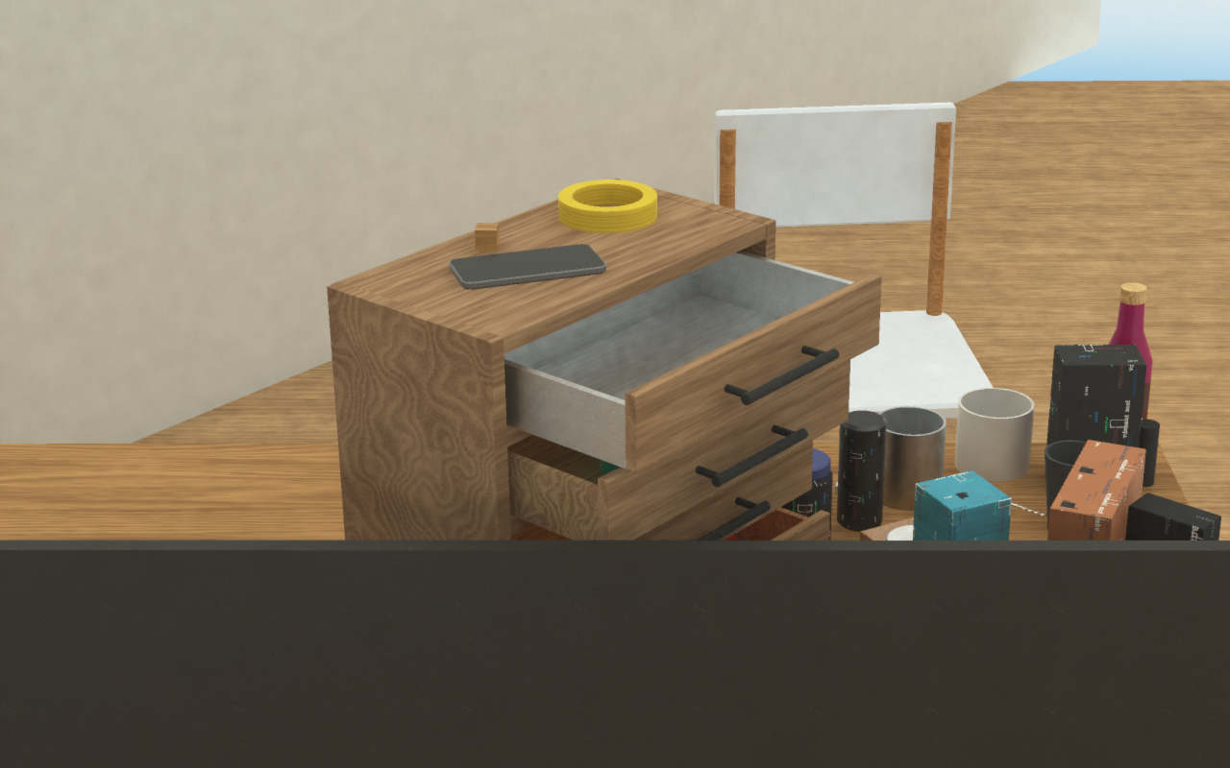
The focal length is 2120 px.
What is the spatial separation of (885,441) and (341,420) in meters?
0.652

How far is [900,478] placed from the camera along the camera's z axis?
8.181 ft

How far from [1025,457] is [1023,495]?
0.060 metres

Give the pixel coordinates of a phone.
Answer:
(527, 266)

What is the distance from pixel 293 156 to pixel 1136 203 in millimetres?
2428

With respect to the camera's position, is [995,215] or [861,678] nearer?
[861,678]

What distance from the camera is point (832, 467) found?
2.617 metres

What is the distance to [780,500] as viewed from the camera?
7.439ft

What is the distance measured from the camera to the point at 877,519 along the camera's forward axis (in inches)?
96.83

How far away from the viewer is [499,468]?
6.602ft

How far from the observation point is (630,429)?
1.906 m

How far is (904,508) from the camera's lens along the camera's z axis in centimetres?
250.7

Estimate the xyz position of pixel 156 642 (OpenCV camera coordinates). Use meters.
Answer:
(-0.432, 0.244, 2.001)

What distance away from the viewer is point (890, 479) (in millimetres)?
2501

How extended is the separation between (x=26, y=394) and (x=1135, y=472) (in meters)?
2.702

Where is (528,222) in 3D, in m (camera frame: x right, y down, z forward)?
(-0.091, -0.172, 2.260)

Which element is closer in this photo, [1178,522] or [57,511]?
[1178,522]

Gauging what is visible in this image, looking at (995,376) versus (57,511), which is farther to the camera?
(995,376)
